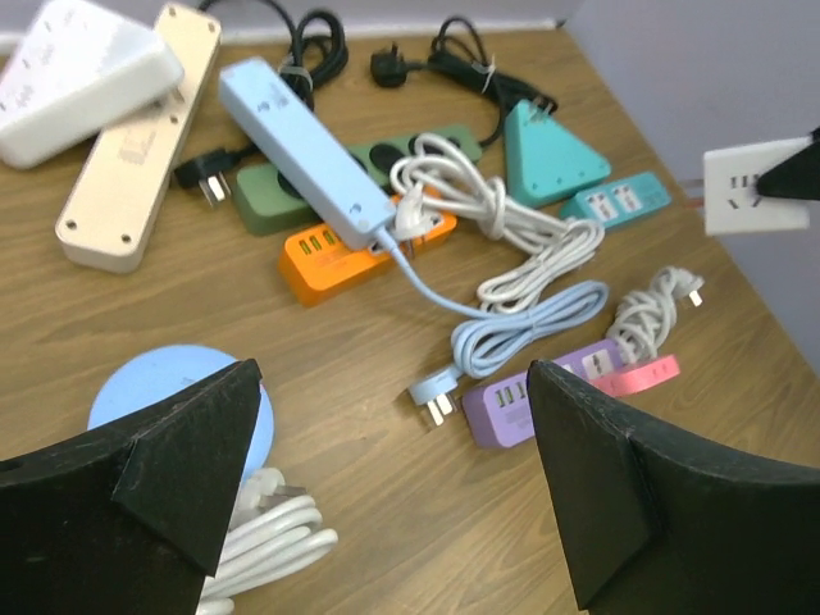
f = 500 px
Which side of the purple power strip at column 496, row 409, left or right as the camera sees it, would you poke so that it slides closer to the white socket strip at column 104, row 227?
right
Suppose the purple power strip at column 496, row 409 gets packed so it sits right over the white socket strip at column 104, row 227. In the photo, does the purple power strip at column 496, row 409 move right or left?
left
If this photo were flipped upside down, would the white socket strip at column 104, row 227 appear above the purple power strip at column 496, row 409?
no
